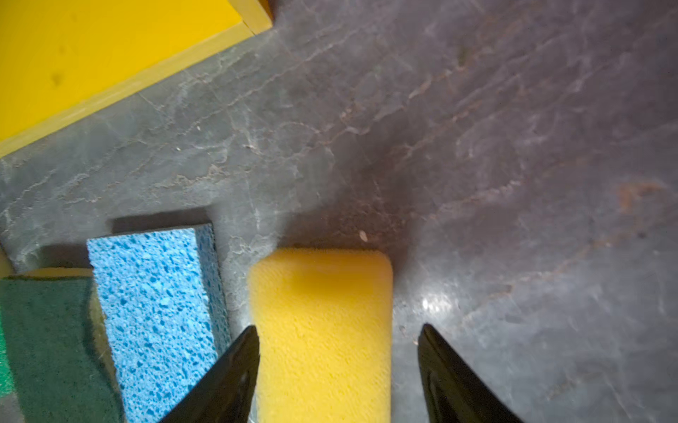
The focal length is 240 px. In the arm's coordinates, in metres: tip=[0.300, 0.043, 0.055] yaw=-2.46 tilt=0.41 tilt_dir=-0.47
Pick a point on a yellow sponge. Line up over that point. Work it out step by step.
Yellow sponge: at (321, 295)
Spot straight below the gripper: (334, 331)
Offset right in the picture ≈ -0.006 m
Offset up in the picture ≈ 0.014 m
Picture right, in the arm's axes = (cos(yaw), sin(yaw)) = (cos(-2.46), sin(-2.46)) = (-0.777, -0.630)
Picture up, in the arm's axes = (-sin(yaw), cos(yaw)) = (0.630, -0.777)
Move = offset right × picture right + offset up × picture up = -0.006 × (-0.777, -0.630) + 0.014 × (0.630, -0.777) = (0.013, -0.007) m
Goal = tip + move = (0.300, 0.043) + (0.013, -0.007) = (0.313, 0.036) m
Distance to move = √(0.013² + (-0.007)²) = 0.015 m
Lined up before moving (within 0.02 m)? 0.015 < 0.02, so yes
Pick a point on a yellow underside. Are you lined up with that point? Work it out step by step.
Yellow underside: at (83, 51)
Spot straight below the gripper: (334, 331)
Offset right in the picture ≈ -0.147 m
Offset up in the picture ≈ 0.128 m
Picture right, in the arm's axes = (cos(yaw), sin(yaw)) = (cos(-2.46), sin(-2.46)) = (-0.777, -0.630)
Picture up, in the arm's axes = (-sin(yaw), cos(yaw)) = (0.630, -0.777)
Move = offset right × picture right + offset up × picture up = -0.147 × (-0.777, -0.630) + 0.128 × (0.630, -0.777) = (0.195, -0.007) m
Goal = tip + move = (0.300, 0.043) + (0.195, -0.007) = (0.495, 0.036) m
Distance to move = √(0.195² + (-0.007)²) = 0.195 m
Lined up (within 0.02 m)? 0.195 ≥ 0.02, so no
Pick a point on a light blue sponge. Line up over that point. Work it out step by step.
Light blue sponge: at (156, 270)
Spot straight below the gripper: (334, 331)
Offset right in the picture ≈ -0.110 m
Offset up in the picture ≈ 0.011 m
Picture right, in the arm's axes = (cos(yaw), sin(yaw)) = (cos(-2.46), sin(-2.46)) = (-0.777, -0.630)
Picture up, in the arm's axes = (-sin(yaw), cos(yaw)) = (0.630, -0.777)
Move = offset right × picture right + offset up × picture up = -0.110 × (-0.777, -0.630) + 0.011 × (0.630, -0.777) = (0.092, 0.061) m
Goal = tip + move = (0.300, 0.043) + (0.092, 0.061) = (0.392, 0.104) m
Distance to move = √(0.092² + 0.061²) = 0.110 m
Lined up before moving (within 0.02 m)? 0.110 ≥ 0.02, so no
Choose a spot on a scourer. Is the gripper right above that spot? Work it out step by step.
Scourer: at (64, 388)
Spot straight below the gripper: (334, 331)
Offset right in the picture ≈ -0.172 m
Offset up in the picture ≈ -0.060 m
Picture right, in the arm's axes = (cos(yaw), sin(yaw)) = (cos(-2.46), sin(-2.46)) = (-0.777, -0.630)
Picture up, in the arm's axes = (-sin(yaw), cos(yaw)) = (0.630, -0.777)
Move = offset right × picture right + offset up × picture up = -0.172 × (-0.777, -0.630) + (-0.060) × (0.630, -0.777) = (0.096, 0.155) m
Goal = tip + move = (0.300, 0.043) + (0.096, 0.155) = (0.396, 0.198) m
Distance to move = √(0.096² + 0.155²) = 0.182 m
Lined up (within 0.02 m)? 0.182 ≥ 0.02, so no
